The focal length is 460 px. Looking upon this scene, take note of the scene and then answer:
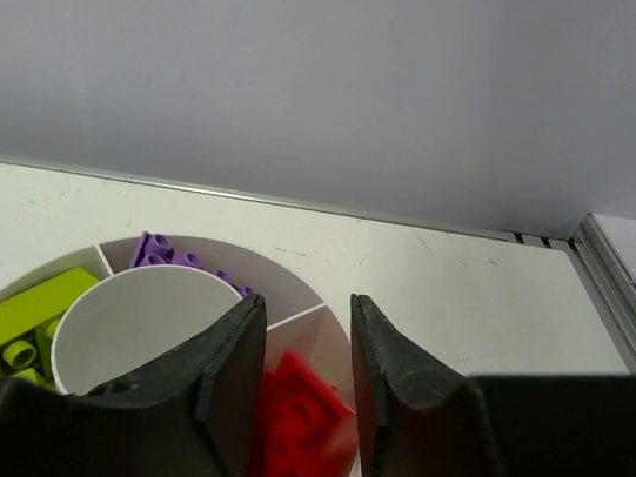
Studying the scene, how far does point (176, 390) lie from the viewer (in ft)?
0.233

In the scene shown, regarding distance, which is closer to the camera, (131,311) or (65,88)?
(131,311)

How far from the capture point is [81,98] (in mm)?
394

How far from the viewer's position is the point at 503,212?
0.467m

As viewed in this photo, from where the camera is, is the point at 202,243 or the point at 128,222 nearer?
the point at 202,243

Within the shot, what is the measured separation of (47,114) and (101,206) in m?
0.118

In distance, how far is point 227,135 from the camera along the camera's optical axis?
1.360 ft

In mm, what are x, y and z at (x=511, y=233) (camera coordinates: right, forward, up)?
(194, 458, 5)

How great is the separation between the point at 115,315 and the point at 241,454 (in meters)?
0.081

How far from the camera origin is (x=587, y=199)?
462 millimetres

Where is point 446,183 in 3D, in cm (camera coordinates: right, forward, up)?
(12.4, 44.6, 5.3)

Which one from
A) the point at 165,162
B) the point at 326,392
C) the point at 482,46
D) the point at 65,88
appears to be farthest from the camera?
the point at 165,162

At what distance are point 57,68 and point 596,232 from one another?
20.34 inches

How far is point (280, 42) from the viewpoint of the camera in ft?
1.194

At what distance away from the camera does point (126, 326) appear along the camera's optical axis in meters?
0.162

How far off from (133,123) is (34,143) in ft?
0.320

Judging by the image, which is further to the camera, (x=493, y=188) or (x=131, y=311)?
(x=493, y=188)

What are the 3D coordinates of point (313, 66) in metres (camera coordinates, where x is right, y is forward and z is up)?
(-0.004, 0.375, 0.139)

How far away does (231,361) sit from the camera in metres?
0.091

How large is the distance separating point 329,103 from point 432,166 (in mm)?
114

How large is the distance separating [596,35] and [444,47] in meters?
0.118

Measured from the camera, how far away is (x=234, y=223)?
1.212 ft

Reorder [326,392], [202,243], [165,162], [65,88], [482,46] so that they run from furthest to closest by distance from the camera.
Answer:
[165,162] > [65,88] > [482,46] > [202,243] > [326,392]
